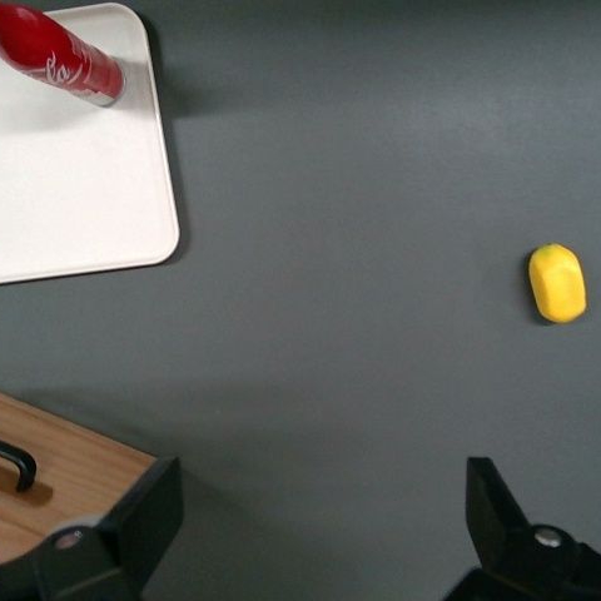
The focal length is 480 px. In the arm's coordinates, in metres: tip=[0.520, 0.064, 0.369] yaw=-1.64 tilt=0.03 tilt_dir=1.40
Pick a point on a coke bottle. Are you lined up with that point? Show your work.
Coke bottle: pixel (53, 56)
Going straight down, the gripper lands at: (351, 305)
Error right in the image ≈ -0.237 m
Error up in the image ≈ 0.226 m
Image right, in the arm's axes = (cos(yaw), sin(yaw)) = (cos(-1.64), sin(-1.64)) = (-0.069, -0.998)
Image up, in the arm's axes = (-sin(yaw), cos(yaw)) = (0.998, -0.069)
Move = error right * image right + error up * image up = -0.237 * (-0.069, -0.998) + 0.226 * (0.998, -0.069) = (0.242, 0.221) m
Goal = tip + move = (0.520, 0.064) + (0.242, 0.221) = (0.762, 0.285) m
Length of the move = sqrt(0.242^2 + 0.221^2) = 0.328 m
Lined up (within 0.02 m)? 0.328 >= 0.02, so no
